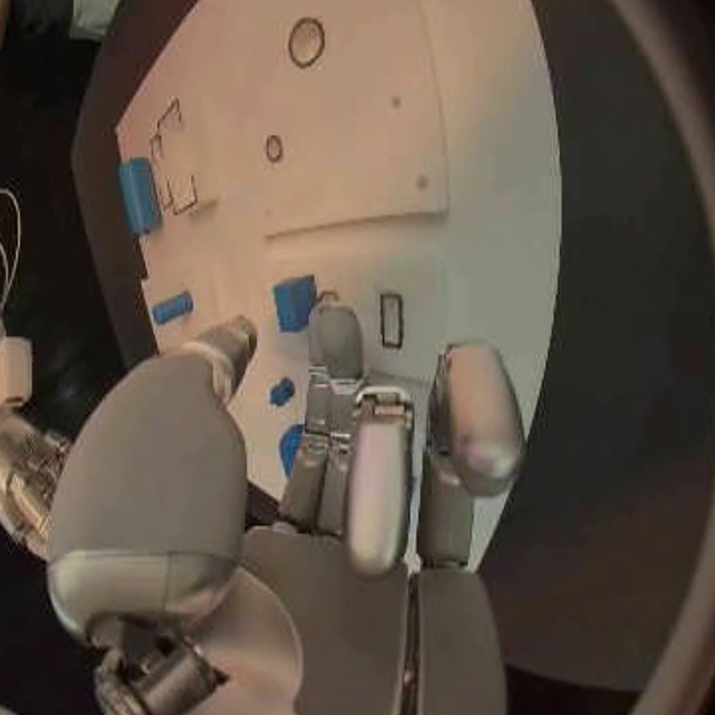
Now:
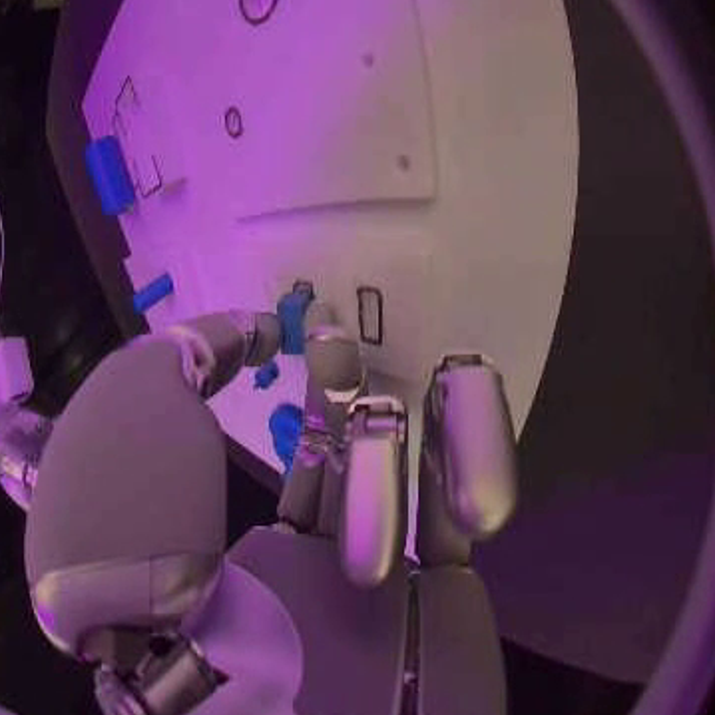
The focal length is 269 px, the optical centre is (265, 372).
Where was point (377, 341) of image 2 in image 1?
[396, 345]
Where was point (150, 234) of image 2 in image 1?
[173, 253]
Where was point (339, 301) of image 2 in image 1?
[359, 308]
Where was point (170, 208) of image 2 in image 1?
[199, 227]
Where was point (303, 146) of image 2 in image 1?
[336, 170]
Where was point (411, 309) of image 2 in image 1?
[426, 312]
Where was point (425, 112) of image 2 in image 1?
[437, 144]
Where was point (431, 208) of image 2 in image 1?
[442, 222]
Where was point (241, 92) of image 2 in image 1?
[284, 123]
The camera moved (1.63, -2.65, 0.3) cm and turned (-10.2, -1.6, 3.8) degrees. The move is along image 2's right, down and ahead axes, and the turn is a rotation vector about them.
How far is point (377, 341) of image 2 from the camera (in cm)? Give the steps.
In image 1: (396, 345)
Lens distortion: too large to triangulate
Depth ~ 11.9 cm
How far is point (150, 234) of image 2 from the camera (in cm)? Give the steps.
In image 1: (173, 253)
Lens distortion: too large to triangulate
Depth ~ 23.3 cm
